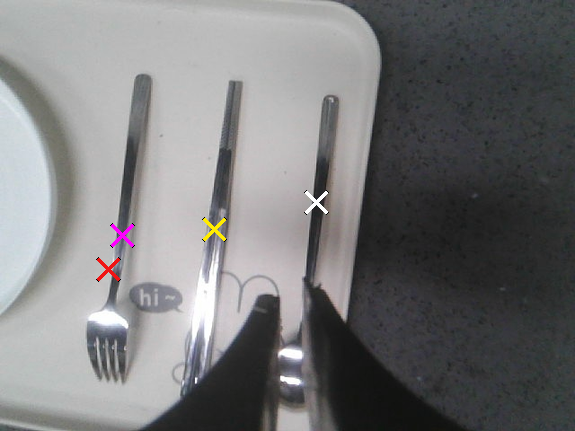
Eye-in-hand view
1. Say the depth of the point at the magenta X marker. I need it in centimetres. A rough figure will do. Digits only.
27
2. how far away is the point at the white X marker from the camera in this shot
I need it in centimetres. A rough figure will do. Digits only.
26
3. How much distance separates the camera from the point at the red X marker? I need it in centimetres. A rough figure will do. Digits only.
27
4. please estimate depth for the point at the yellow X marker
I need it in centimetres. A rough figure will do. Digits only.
26
